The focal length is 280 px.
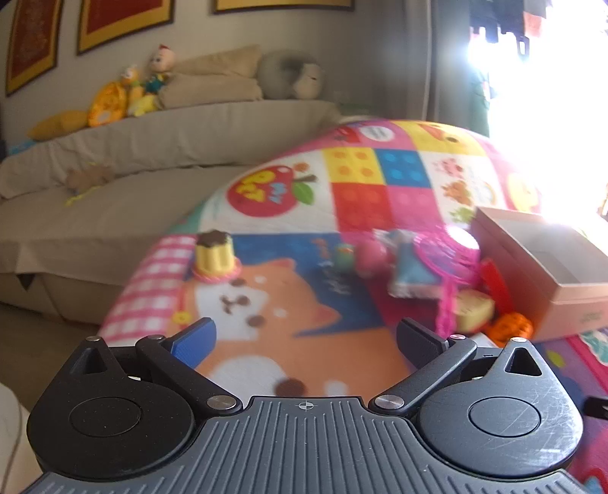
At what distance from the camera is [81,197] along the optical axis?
0.871m

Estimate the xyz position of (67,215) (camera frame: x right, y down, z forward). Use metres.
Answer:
(-0.816, -0.121, 0.718)

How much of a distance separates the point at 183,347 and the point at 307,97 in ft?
4.108

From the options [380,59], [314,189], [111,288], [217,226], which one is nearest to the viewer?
[217,226]

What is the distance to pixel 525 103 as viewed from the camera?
6.081 feet

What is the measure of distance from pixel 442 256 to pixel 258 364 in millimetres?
196

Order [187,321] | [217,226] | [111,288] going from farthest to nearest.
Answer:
[111,288]
[217,226]
[187,321]

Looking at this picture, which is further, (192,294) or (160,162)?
(160,162)

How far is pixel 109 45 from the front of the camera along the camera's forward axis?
3.248 ft

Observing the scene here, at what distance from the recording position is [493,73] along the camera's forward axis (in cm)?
187.0

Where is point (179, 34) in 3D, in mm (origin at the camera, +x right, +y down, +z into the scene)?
(-638, -1109, 1032)

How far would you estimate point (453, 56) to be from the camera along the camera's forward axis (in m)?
0.871

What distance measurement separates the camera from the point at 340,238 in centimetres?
39.8

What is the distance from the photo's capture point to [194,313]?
0.824 feet

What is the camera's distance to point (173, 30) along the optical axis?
1018 millimetres

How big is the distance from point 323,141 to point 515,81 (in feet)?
8.982

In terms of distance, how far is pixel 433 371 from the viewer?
2.90 inches

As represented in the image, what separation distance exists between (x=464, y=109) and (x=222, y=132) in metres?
1.079

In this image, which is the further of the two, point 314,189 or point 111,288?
point 111,288

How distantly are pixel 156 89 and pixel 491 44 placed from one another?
7.316ft

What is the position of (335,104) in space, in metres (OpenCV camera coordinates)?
(0.131, -0.623, 1.093)

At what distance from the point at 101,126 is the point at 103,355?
1.519 m

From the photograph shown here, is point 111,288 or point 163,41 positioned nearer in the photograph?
point 111,288
